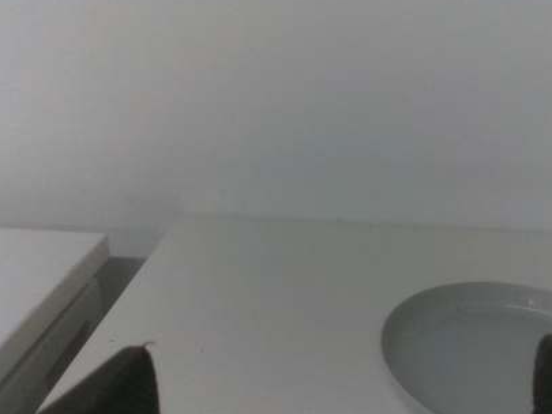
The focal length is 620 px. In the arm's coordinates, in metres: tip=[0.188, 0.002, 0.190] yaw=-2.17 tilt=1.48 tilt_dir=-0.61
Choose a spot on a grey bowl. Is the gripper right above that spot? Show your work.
Grey bowl: pixel (524, 367)
Where the gripper would land: below the image
Error right in the image ≈ 0.147 m
Error up in the image ≈ 0.253 m
Image right, in the arm's axes = (cos(yaw), sin(yaw)) = (cos(-2.17), sin(-2.17)) = (-0.564, -0.826)
Image up, in the arm's axes = (-sin(yaw), cos(yaw)) = (0.826, -0.564)
Move = error right * image right + error up * image up = 0.147 * (-0.564, -0.826) + 0.253 * (0.826, -0.564) = (0.126, -0.264) m
Target = tip + move = (0.188, 0.002) + (0.126, -0.264) = (0.314, -0.262) m
Distance to move = sqrt(0.126^2 + (-0.264)^2) = 0.293 m
Lined up (within 0.02 m)? 0.293 >= 0.02, so no
